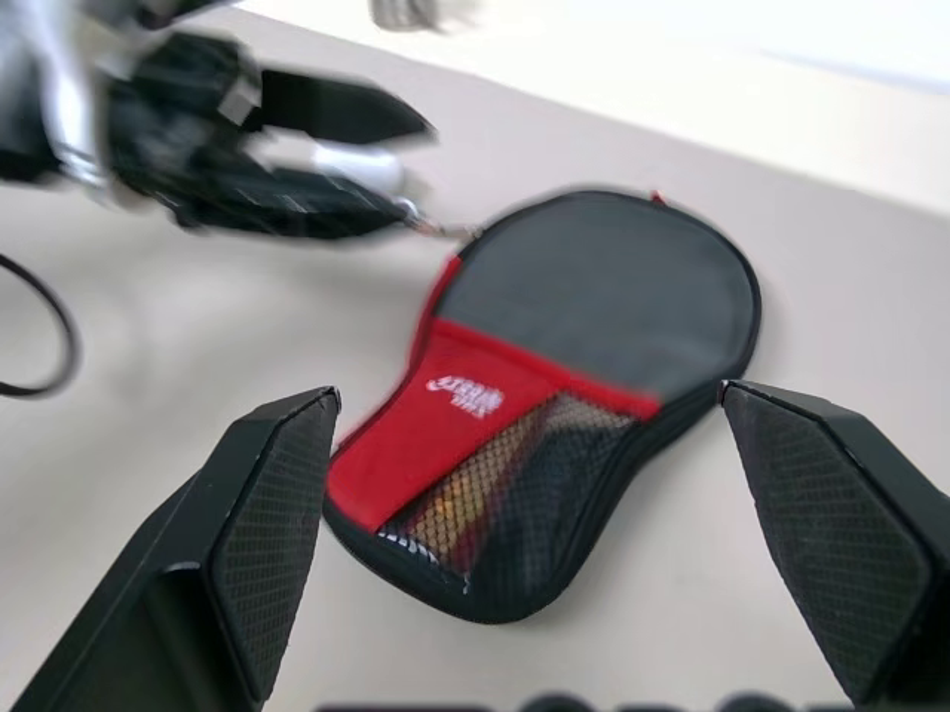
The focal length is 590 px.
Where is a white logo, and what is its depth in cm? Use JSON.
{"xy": [477, 399], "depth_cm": 26.5}
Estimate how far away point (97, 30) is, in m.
0.186
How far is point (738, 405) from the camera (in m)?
0.101
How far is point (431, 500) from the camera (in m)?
0.236
